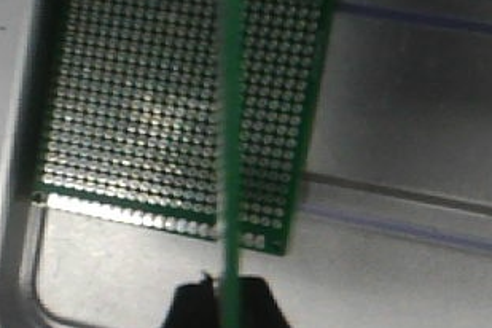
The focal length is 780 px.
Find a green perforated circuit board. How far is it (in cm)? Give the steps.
Position in the image: (129, 129)
Edges: (57, 32), (320, 69)
Size in pixels = sqrt((320 - 57)^2 + (69 - 32)^2) = 266 px
True size: about 6.1 cm
Distance = focal length * true size / size in pixels = 780 * 6.1 / 266 = 17.9 cm
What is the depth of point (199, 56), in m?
0.176
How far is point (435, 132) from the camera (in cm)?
16.7
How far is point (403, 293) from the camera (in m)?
0.170
